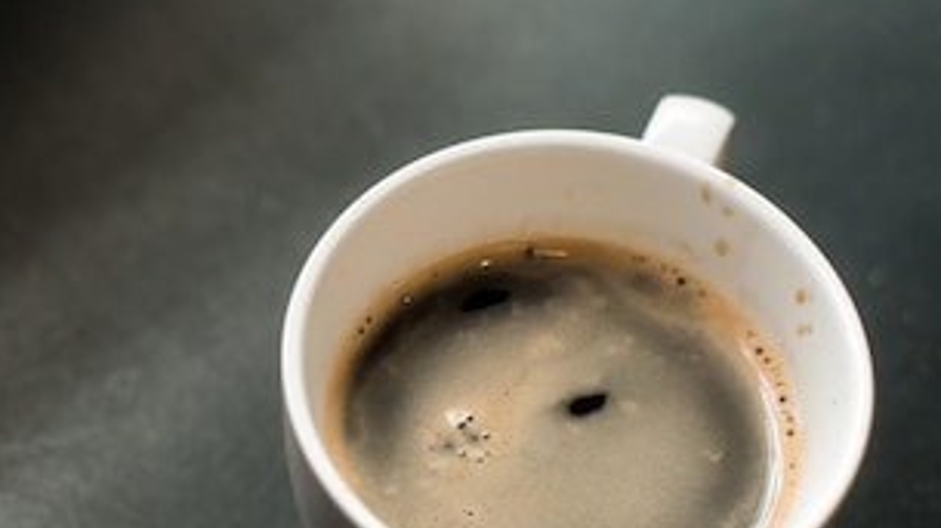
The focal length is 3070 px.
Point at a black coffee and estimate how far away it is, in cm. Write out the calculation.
Pixel: (566, 421)
Endpoints: (340, 387), (788, 455)
Size in the image = √((788 − 340)² + (455 − 387)²) = 453 px
Actual size ≈ 6.9 cm
Distance = focal length × actual size ÷ size in the image = 3070 × 6.9 ÷ 453 = 46.8 cm
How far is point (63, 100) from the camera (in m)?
0.562
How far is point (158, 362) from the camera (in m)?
0.523
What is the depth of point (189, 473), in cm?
50.9
